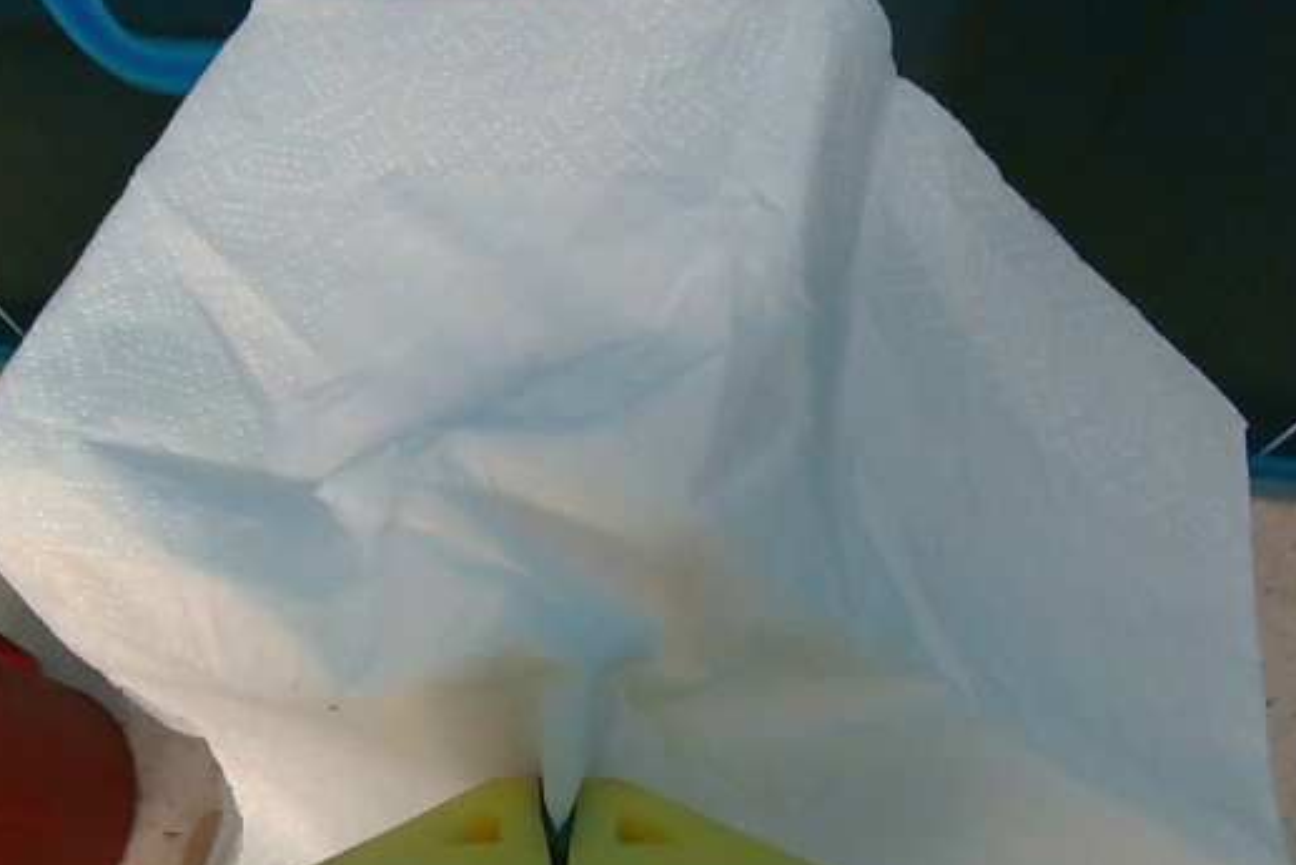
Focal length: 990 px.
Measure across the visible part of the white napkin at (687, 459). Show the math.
Physical size ≈ 16.3 cm
Edge pixels: (32, 335), (1249, 566)
Size in the image = √((1249 - 32)² + (566 - 335)²) = 1239 px
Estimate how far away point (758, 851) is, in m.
0.075
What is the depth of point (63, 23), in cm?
26.5
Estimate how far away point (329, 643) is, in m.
0.100
